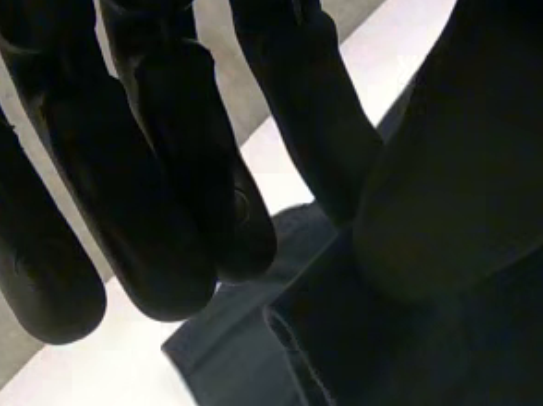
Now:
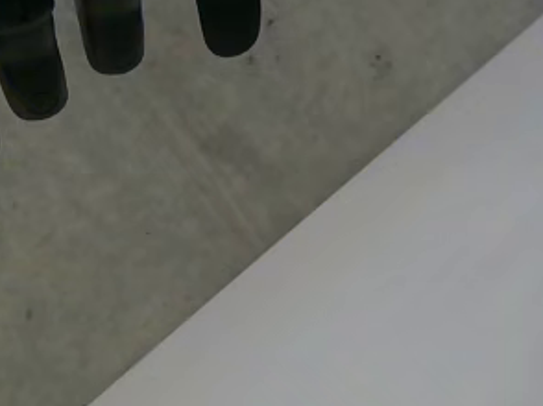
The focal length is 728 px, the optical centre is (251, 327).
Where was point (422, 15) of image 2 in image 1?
out of view
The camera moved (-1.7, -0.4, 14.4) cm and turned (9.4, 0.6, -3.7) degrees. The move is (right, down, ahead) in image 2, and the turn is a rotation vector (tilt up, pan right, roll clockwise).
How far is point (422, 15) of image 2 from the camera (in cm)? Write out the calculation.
Same point in image 1: out of view, so can't triangulate
Depth ≈ 72.9 cm
